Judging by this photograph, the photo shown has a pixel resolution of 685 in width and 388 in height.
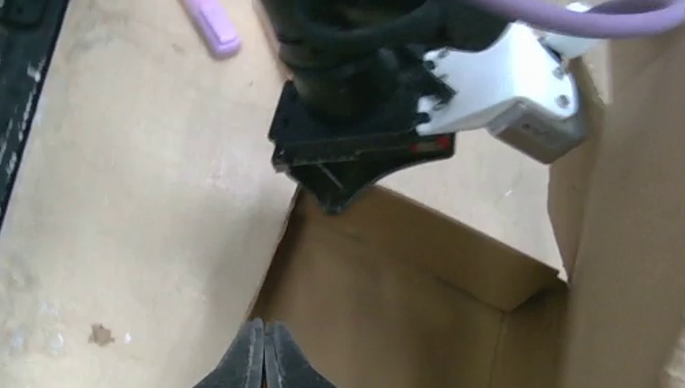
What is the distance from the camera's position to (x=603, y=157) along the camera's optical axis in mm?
263

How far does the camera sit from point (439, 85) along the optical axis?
287 mm

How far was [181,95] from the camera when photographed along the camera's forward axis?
45.0 cm

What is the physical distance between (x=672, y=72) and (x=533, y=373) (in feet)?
0.80

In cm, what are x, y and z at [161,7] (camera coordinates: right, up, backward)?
(-15.1, 15.5, -47.7)

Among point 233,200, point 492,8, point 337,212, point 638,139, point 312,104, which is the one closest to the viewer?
point 492,8

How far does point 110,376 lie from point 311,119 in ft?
0.68

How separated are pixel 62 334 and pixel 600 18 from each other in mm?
339

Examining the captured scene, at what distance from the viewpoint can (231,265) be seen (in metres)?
0.41

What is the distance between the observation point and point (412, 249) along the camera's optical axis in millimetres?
433

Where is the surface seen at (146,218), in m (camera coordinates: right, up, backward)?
(-0.139, -0.017, -0.403)

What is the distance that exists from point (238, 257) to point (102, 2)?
24.2 cm

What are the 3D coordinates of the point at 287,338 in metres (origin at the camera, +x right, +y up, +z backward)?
(-0.012, -0.031, -0.123)

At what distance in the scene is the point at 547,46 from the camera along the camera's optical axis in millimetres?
296

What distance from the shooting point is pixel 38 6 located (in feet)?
1.42

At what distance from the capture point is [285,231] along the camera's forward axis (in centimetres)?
42.3

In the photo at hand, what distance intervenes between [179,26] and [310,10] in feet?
0.88

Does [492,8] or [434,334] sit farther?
[434,334]

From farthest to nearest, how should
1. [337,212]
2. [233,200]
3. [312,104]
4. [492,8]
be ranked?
[233,200], [337,212], [312,104], [492,8]

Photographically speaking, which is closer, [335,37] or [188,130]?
[335,37]

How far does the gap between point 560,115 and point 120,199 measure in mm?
287

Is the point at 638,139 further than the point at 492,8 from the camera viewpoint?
Yes

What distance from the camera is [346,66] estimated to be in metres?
0.28
